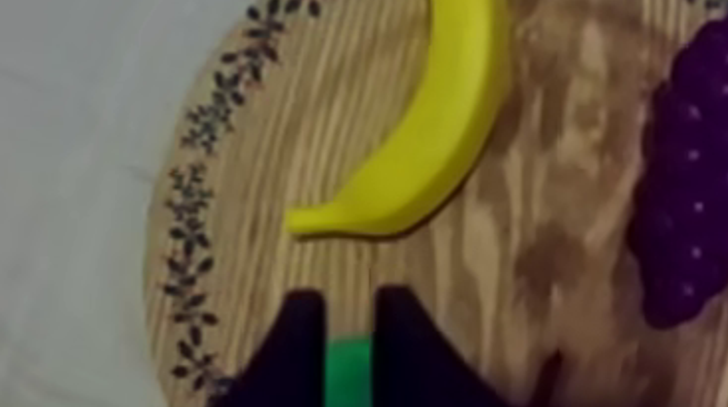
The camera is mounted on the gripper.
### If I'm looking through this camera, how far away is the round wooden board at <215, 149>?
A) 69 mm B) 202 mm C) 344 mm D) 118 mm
C

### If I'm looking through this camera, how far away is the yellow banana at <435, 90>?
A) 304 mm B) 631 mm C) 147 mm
A

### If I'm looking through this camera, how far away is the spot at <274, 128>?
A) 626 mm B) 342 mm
B

